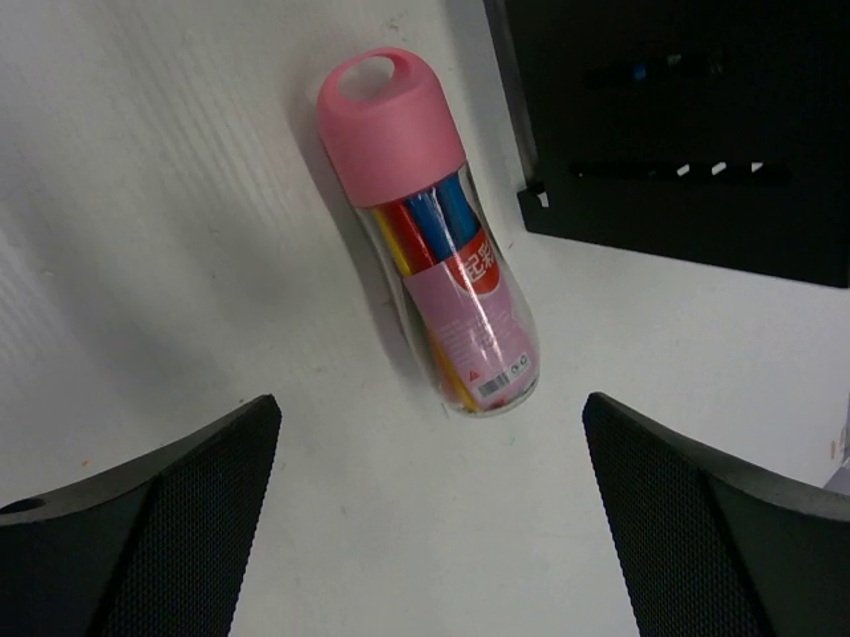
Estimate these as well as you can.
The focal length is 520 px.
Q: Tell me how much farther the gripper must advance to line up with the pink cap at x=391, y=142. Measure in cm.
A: 6.2
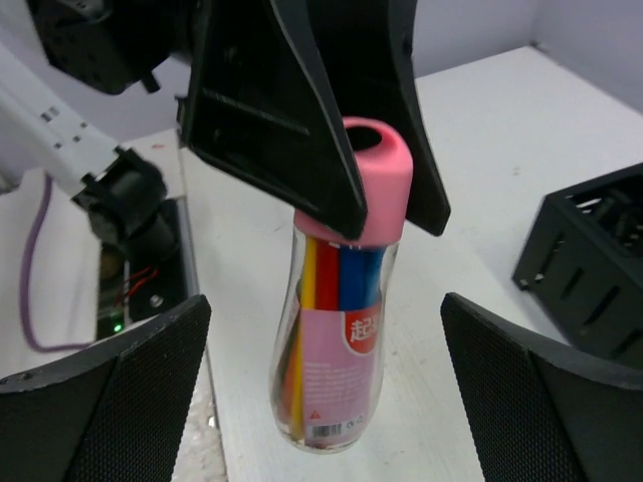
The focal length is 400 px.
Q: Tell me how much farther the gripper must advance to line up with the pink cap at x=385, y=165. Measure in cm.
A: 2.3
